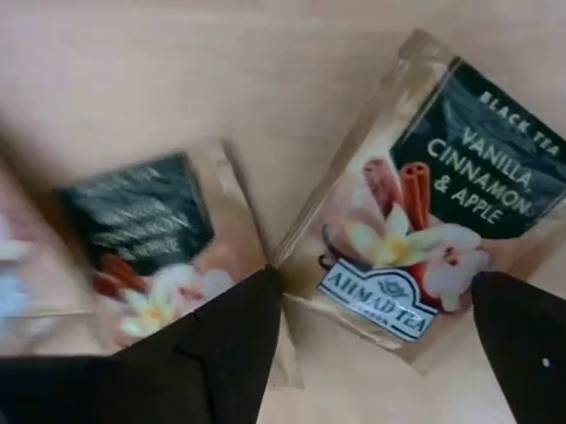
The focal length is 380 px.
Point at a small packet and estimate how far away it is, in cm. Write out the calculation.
Location: (458, 190)
Endpoints: (351, 326), (522, 107)
Apparent size = sqrt((522 - 351)^2 + (326 - 107)^2) = 278 px
Real size ≈ 7.1 cm
Distance from the camera = focal length * real size / apparent size = 380 * 7.1 / 278 = 9.7 cm
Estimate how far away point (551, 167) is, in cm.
8.9
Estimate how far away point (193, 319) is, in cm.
7.2
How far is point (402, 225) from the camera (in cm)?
9.6
